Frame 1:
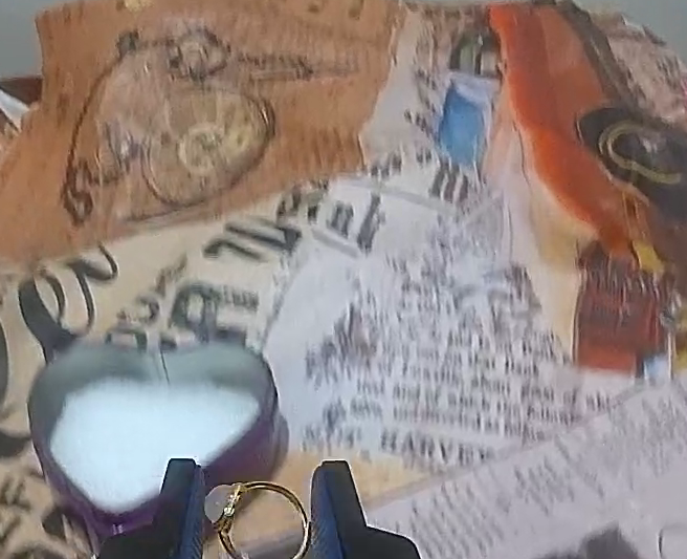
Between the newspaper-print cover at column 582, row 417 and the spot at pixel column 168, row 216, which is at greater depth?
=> Ranking the newspaper-print cover at column 582, row 417 and the spot at pixel column 168, row 216 by depth, the farther comes out as the spot at pixel column 168, row 216.
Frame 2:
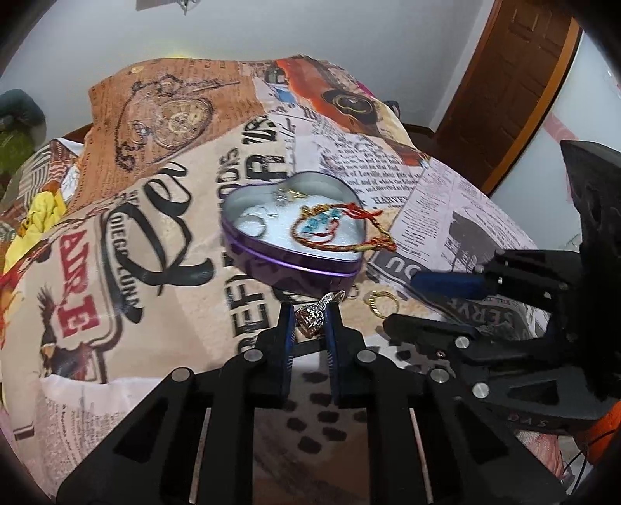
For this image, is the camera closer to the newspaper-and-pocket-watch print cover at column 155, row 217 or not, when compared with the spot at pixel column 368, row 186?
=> Yes
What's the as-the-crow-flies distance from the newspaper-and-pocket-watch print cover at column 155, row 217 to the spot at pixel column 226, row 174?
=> Taking depth into account, the newspaper-and-pocket-watch print cover at column 155, row 217 and the spot at pixel column 226, row 174 are 0.077 m apart.
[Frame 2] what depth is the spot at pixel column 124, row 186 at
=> The spot at pixel column 124, row 186 lies at roughly 0.299 m from the camera.
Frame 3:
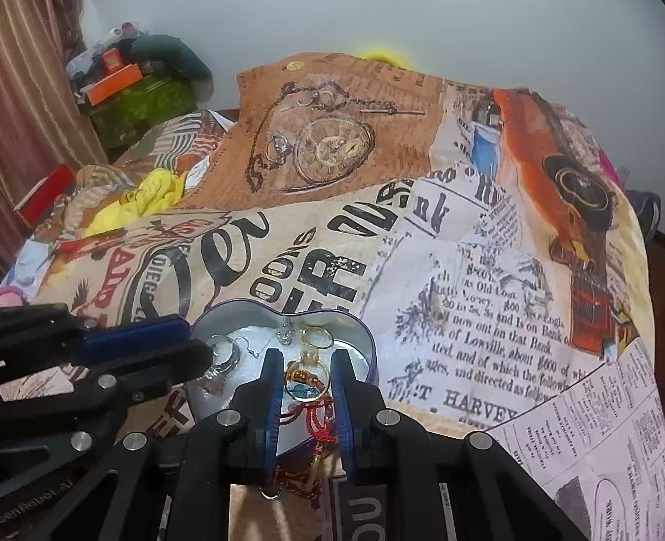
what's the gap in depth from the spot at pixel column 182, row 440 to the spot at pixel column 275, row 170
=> With the spot at pixel column 182, row 440 set to zero depth, the spot at pixel column 275, row 170 sits at 0.375 m.
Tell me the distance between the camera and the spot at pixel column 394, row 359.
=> The range from the camera to the spot at pixel column 394, row 359 is 0.171 m.
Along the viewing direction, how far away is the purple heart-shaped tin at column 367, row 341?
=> Looking through the camera, the purple heart-shaped tin at column 367, row 341 is about 0.148 m away.
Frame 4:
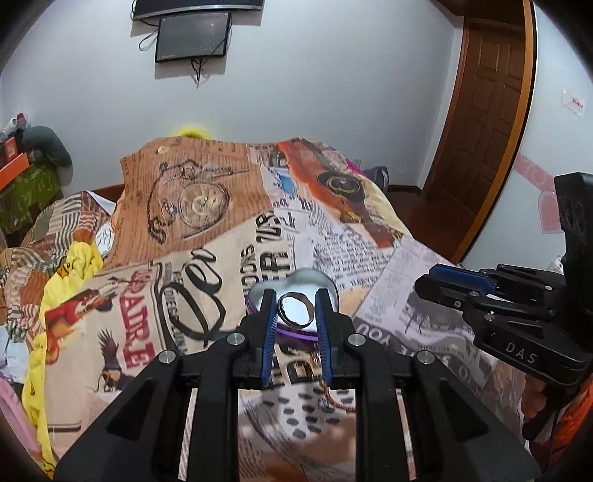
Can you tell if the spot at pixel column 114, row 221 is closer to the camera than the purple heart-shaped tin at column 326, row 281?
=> No
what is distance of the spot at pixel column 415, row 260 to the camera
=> The distance between the lens and the spot at pixel column 415, row 260 is 0.350 m.
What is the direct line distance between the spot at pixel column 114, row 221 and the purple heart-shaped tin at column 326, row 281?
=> In the real scene, the spot at pixel column 114, row 221 and the purple heart-shaped tin at column 326, row 281 are separated by 0.560 m, point to point.
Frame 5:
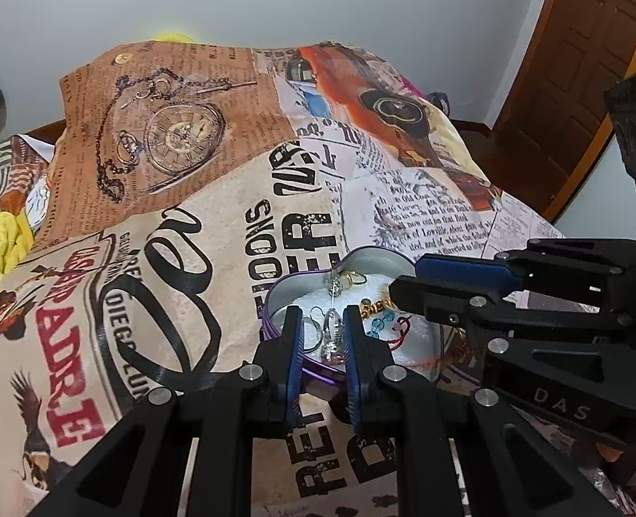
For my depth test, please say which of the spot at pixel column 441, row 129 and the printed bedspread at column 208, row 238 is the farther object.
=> Out of the spot at pixel column 441, row 129 and the printed bedspread at column 208, row 238, the one further from the camera is the spot at pixel column 441, row 129.
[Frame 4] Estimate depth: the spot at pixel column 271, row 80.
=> In camera coordinates, the spot at pixel column 271, row 80 has a depth of 1.107 m.
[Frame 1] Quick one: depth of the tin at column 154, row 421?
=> From the lens, the tin at column 154, row 421 is about 0.243 m away.
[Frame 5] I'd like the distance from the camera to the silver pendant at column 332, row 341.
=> The silver pendant at column 332, row 341 is at a depth of 0.152 m.
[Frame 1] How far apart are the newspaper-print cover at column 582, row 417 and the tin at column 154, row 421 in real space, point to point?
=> The newspaper-print cover at column 582, row 417 and the tin at column 154, row 421 sit about 0.183 m from each other.
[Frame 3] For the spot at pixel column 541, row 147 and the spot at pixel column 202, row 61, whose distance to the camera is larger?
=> Comparing the spot at pixel column 541, row 147 with the spot at pixel column 202, row 61, the object at greater depth is the spot at pixel column 202, row 61.
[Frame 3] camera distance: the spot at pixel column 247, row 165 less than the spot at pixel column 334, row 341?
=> No
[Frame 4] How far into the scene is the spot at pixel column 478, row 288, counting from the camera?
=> The spot at pixel column 478, row 288 lies at roughly 0.123 m from the camera.
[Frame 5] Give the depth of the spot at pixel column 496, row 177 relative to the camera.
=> The spot at pixel column 496, row 177 appears at a camera distance of 1.551 m.
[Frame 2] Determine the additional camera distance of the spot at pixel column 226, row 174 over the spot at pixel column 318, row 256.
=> From the camera, the spot at pixel column 226, row 174 is more distant than the spot at pixel column 318, row 256 by 0.072 m.
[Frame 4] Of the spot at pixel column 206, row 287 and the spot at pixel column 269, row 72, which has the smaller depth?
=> Comparing the spot at pixel column 206, row 287 with the spot at pixel column 269, row 72, the nearer to the camera is the spot at pixel column 206, row 287.
